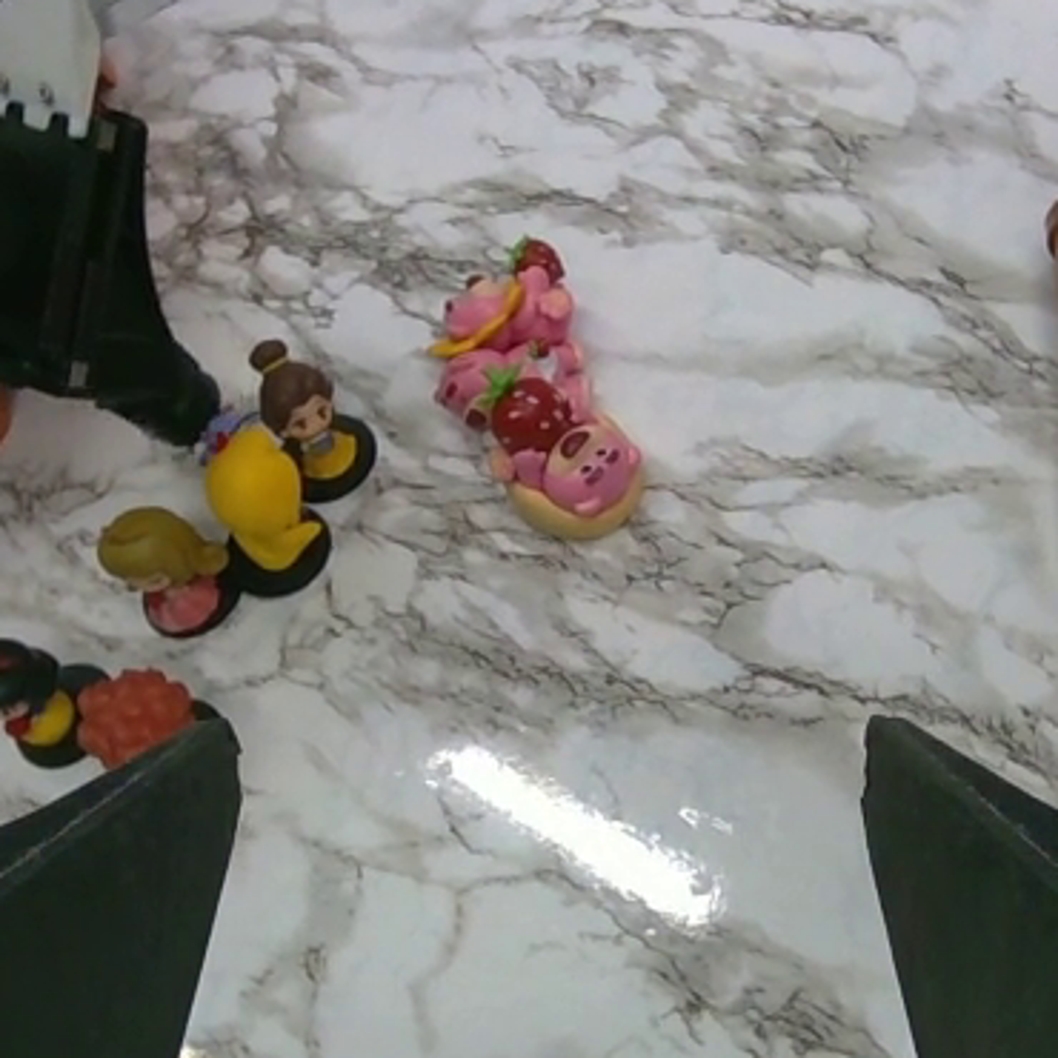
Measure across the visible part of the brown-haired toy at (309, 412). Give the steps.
Physical span ≈ 7.1 cm
Opposite edges: (271, 340), (351, 489)
Span in pixels = √((351 − 271)² + (489 − 340)²) = 169 px
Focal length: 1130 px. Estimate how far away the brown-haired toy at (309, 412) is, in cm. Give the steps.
Depth = focal length × physical span ÷ span in pixels = 1130 × 7.1 ÷ 169 = 47.5 cm
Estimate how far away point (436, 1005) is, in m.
0.393
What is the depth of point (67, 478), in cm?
52.9
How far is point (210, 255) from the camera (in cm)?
57.9
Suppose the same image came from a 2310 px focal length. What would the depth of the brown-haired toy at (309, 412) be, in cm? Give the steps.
Depth = focal length × physical span ÷ span in pixels = 2310 × 7.1 ÷ 169 = 97.0 cm
